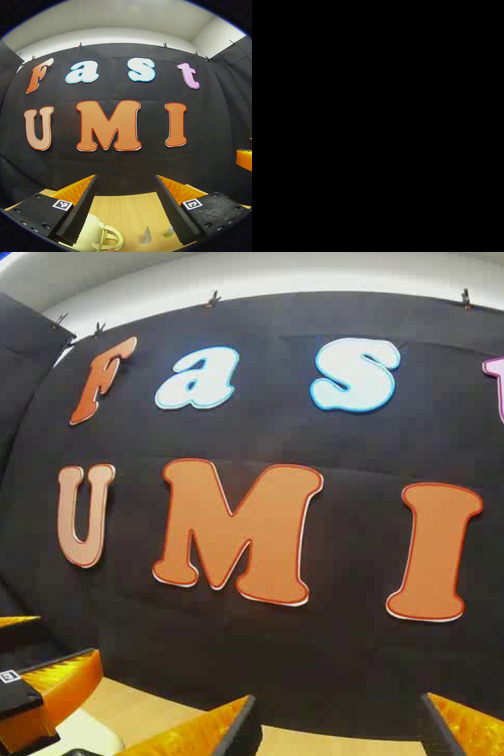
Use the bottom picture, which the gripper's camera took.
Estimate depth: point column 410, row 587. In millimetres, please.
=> 535 mm
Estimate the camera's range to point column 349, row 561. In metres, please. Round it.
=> 0.58 m
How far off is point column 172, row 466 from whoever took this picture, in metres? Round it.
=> 0.74 m
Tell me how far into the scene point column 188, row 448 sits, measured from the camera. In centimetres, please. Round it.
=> 74 cm
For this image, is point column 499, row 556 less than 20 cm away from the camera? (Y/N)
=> N
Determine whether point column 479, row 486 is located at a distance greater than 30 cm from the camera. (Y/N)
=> Y
